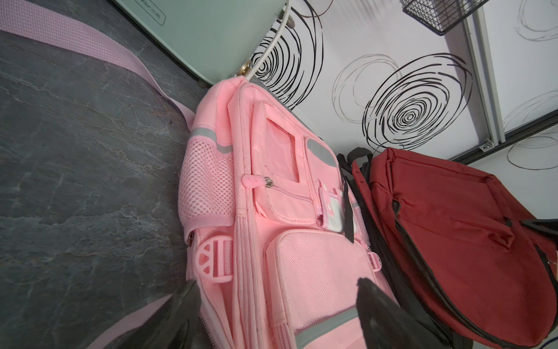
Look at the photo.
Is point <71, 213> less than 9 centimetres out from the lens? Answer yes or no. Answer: no
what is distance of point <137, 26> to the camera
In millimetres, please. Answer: 263 millimetres
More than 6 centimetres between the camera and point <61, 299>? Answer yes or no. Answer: yes
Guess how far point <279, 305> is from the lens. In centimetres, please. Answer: 16.0 centimetres
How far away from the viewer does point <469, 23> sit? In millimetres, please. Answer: 428 millimetres
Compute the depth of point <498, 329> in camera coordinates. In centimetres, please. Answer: 31.1 centimetres
